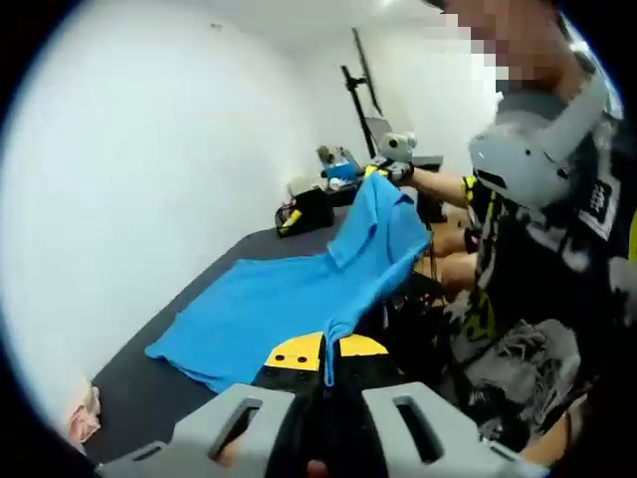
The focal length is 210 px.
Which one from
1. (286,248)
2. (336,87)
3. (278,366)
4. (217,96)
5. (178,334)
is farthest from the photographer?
(336,87)

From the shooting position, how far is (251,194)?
3.645 feet

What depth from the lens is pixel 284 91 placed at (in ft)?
5.381

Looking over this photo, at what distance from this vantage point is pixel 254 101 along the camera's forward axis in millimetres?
1194

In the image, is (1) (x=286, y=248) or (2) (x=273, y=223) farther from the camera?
(2) (x=273, y=223)

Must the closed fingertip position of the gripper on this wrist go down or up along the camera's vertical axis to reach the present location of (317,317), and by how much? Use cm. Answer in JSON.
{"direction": "down", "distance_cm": 8.1}

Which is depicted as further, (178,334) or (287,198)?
(287,198)

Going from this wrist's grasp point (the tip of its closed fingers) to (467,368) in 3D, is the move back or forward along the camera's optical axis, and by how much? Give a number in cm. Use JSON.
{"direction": "forward", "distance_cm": 9.6}

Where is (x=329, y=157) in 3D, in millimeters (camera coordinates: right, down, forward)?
(89, -952, 2308)

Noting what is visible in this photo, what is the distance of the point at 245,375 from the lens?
0.252m

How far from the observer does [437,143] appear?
80.76 inches

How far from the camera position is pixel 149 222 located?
549 millimetres

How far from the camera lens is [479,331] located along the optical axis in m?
0.230

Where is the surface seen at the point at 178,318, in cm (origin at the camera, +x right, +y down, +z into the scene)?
(-39.5, 21.4, 45.2)

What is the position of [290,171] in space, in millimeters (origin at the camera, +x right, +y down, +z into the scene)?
(-250, -533, 1571)

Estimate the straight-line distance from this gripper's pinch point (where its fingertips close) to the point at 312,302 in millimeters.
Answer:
273

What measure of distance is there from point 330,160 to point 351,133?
41.7cm

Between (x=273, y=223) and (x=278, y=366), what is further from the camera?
(x=273, y=223)

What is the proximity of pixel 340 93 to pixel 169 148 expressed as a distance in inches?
83.17

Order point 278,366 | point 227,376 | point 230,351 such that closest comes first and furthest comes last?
point 278,366
point 227,376
point 230,351

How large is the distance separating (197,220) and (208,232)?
2.94 inches

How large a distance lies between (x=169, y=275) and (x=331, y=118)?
2316mm

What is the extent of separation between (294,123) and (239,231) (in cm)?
129.7

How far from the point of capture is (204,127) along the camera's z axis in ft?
2.635

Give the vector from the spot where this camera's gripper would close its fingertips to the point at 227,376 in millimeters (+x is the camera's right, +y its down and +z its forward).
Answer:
(-145, 162, 128)

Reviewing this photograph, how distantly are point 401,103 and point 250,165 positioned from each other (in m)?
1.981

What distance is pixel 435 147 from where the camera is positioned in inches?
82.05
